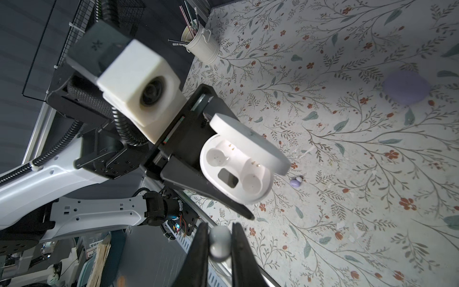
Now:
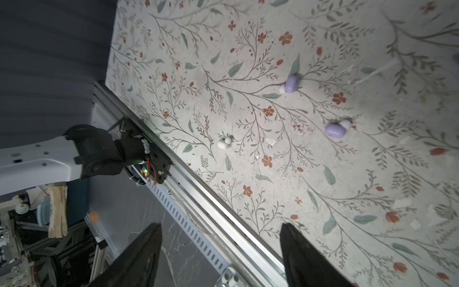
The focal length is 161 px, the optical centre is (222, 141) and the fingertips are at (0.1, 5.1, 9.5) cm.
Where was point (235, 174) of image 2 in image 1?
[243, 219]
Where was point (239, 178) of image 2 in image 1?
[246, 222]
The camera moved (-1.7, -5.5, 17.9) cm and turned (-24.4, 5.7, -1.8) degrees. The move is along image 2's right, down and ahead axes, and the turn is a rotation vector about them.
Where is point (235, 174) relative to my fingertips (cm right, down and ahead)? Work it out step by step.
In image 1: (243, 219)
Lens distortion: small, but non-square pixels can throw off triangulation
Depth by eye ≈ 29.2 cm
Right of the camera ≈ 2.3 cm
Down from the camera ≈ 5.6 cm
From the fingertips = (right, down, depth) - fingertips = (2.3, 5.6, 29.2) - (0.1, 5.1, 9.5) = (2.2, 0.5, 19.7) cm
Between the fingers? no
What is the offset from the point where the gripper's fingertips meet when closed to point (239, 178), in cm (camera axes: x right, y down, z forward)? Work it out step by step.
In image 1: (246, 222)
Lens distortion: small, but non-square pixels can throw off triangulation
Depth by eye ≈ 28.7 cm
Right of the camera ≈ 3.1 cm
Down from the camera ≈ 6.1 cm
From the fingertips = (right, down, depth) - fingertips = (3.1, 6.1, 28.7) - (0.1, 5.1, 9.5) = (3.0, 1.0, 19.2) cm
Between the fingers? no
